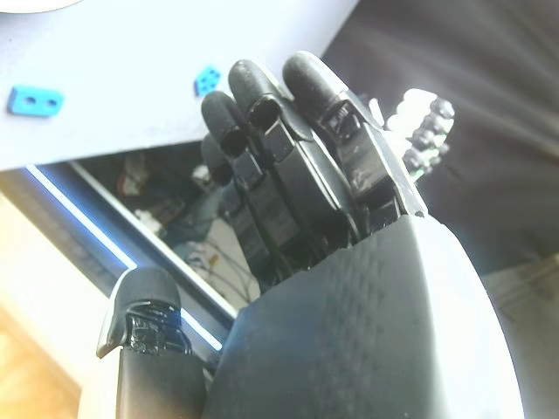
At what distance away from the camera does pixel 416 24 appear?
714 mm

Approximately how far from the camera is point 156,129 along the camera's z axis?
1.487ft

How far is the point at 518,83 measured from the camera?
0.66 metres

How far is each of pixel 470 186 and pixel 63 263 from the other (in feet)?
3.03

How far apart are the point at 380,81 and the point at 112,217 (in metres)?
0.74

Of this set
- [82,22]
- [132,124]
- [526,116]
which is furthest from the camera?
[526,116]

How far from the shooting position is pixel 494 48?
0.66m

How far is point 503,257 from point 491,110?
1.329 feet

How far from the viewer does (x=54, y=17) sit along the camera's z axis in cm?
23.7

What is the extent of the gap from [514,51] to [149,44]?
0.75 metres

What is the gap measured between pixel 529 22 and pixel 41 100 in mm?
882

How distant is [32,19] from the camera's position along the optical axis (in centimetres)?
22.5

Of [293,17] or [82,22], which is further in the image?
[293,17]

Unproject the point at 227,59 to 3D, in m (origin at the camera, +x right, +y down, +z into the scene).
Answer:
(-0.116, -0.266, 0.466)

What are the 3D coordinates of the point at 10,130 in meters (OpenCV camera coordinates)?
(-0.284, -0.091, 0.273)

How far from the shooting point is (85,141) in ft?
1.18

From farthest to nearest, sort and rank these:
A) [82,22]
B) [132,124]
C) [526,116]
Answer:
1. [526,116]
2. [132,124]
3. [82,22]

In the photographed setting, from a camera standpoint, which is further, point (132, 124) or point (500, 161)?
point (500, 161)

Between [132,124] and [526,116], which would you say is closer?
[132,124]

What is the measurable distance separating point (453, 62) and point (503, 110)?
0.556 feet

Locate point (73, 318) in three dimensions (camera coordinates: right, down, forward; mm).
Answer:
(-353, 149, 444)

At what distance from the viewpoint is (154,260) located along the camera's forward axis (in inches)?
21.49

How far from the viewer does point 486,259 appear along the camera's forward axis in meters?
0.84
